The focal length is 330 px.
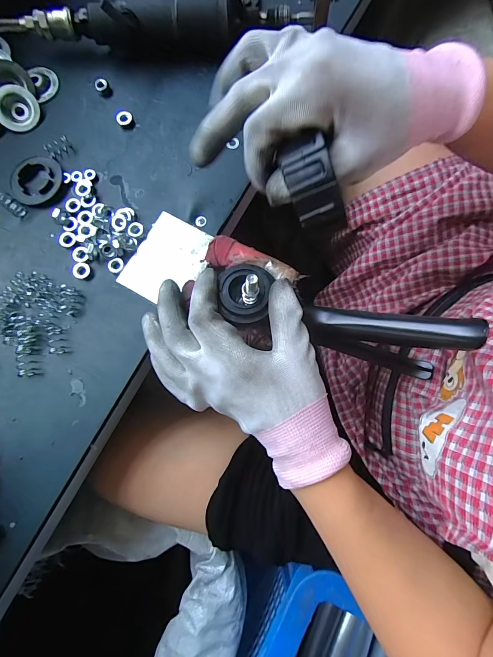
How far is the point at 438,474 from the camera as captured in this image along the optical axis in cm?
22.0

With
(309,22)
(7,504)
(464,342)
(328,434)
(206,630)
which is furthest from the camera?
(206,630)

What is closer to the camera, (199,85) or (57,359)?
(57,359)

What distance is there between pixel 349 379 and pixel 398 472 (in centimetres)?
10.1

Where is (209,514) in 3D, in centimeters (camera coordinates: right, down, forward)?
(-3.4, 17.4, 31.0)

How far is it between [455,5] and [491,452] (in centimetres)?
57.5

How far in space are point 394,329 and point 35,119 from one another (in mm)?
362

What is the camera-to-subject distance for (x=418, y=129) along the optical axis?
193mm

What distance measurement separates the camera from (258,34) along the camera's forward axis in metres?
0.187

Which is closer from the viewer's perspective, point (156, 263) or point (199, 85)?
point (156, 263)

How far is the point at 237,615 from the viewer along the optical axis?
0.353 metres

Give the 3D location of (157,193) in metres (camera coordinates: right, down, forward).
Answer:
(-0.080, -0.121, 0.296)

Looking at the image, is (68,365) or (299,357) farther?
(68,365)

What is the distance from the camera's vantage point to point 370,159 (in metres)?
0.193

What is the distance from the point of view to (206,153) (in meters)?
0.210

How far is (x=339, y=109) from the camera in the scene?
0.585 ft

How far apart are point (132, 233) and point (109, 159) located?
3.27 inches

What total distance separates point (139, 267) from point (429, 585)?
12.32 inches

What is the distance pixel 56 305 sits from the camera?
0.899 ft

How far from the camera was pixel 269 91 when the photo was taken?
7.20 inches

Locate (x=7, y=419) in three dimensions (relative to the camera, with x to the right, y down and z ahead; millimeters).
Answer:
(-187, 71, 258)

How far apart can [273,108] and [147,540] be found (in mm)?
402

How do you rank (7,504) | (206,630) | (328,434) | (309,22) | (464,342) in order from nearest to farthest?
1. (464,342)
2. (328,434)
3. (7,504)
4. (309,22)
5. (206,630)
